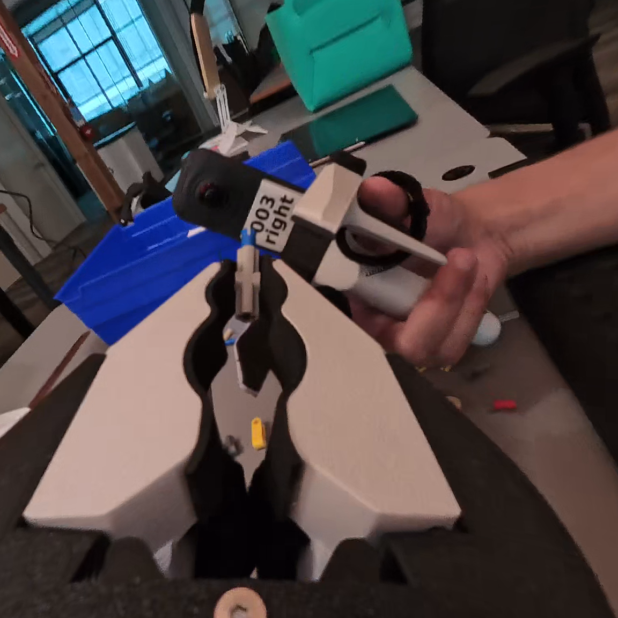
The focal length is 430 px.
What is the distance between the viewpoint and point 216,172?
253 millimetres

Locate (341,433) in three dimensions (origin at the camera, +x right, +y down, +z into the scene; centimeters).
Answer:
(0.5, 2.2, 7.9)

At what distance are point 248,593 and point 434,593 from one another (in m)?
0.024

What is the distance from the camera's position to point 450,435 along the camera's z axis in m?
0.082

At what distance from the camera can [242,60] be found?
13.183 feet

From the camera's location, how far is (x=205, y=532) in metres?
0.193

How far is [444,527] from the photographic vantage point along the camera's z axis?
67 millimetres

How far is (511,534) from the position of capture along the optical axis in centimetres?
6.7

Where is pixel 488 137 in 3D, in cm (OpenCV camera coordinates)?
(21.6, -21.5, 58.7)

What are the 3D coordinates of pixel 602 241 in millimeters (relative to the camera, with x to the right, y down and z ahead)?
(177, -42, 300)

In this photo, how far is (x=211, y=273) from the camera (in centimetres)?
12.0

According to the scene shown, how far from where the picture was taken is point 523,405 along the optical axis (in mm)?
258

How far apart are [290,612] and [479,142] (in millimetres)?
624

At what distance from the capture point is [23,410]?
1.521 feet
